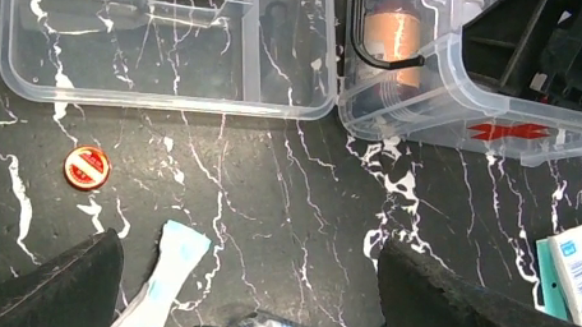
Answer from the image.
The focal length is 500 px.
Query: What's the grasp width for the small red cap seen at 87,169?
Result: 2.6 cm
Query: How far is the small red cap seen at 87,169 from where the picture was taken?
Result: 29.1 cm
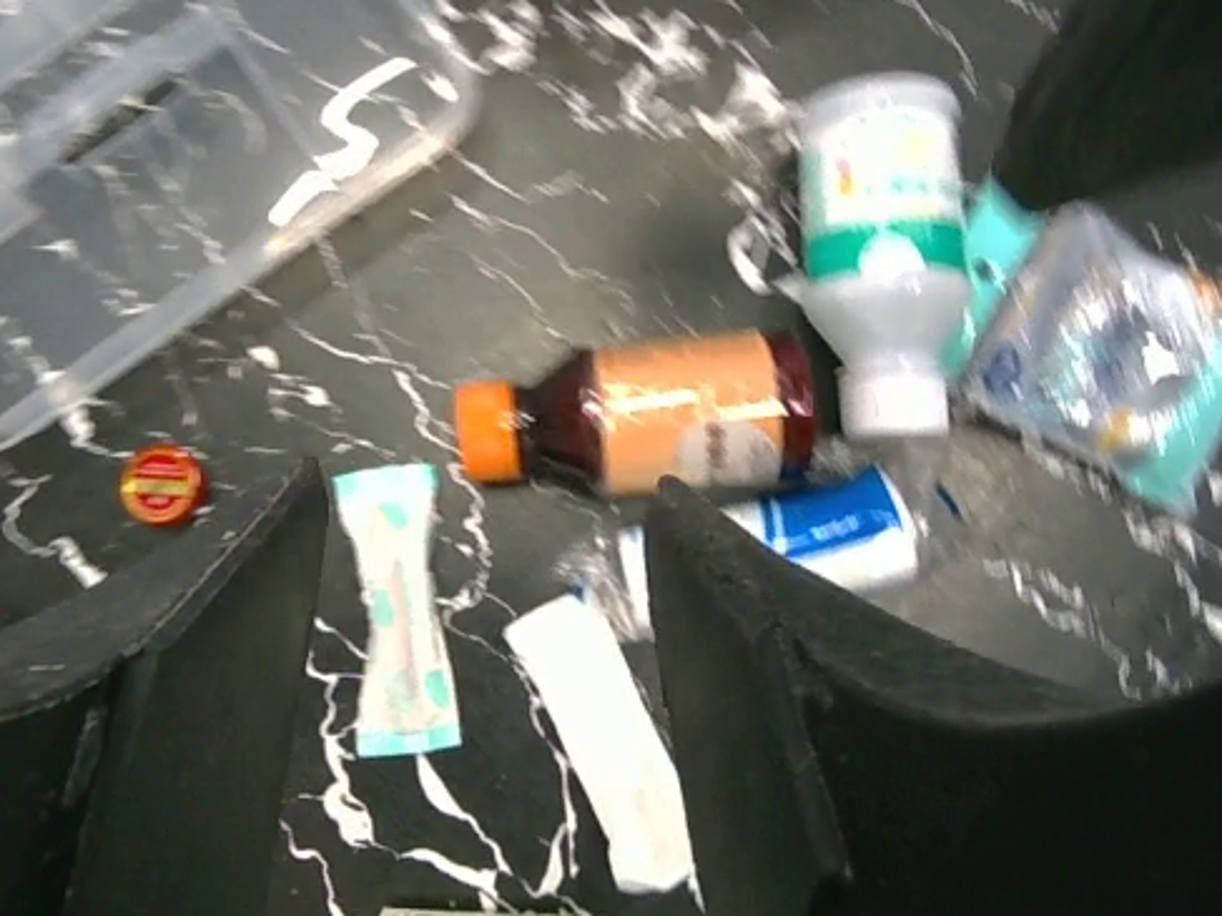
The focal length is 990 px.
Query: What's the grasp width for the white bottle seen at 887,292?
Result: 4.2 cm
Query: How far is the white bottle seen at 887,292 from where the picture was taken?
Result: 26.8 cm
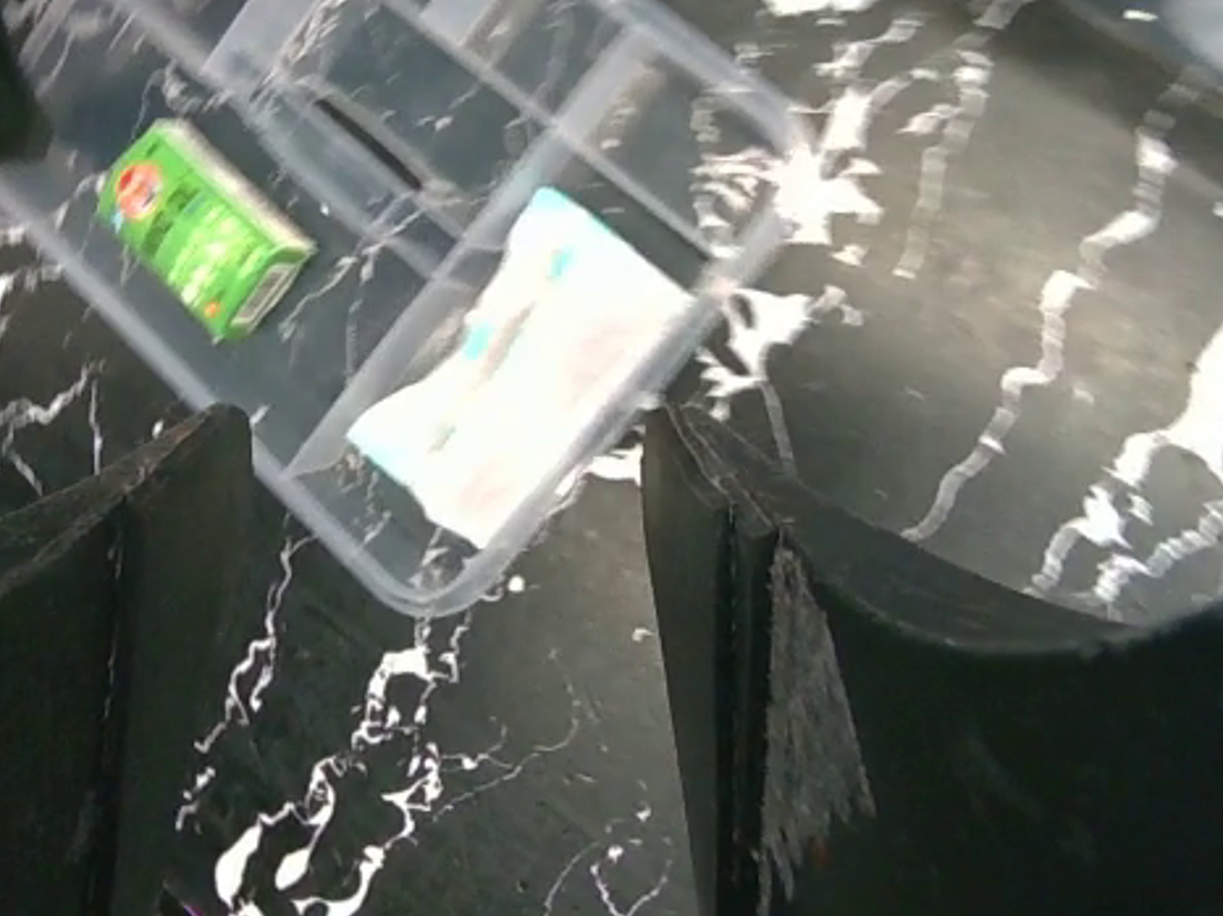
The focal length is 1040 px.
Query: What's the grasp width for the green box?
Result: 3.6 cm
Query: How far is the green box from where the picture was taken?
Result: 27.9 cm
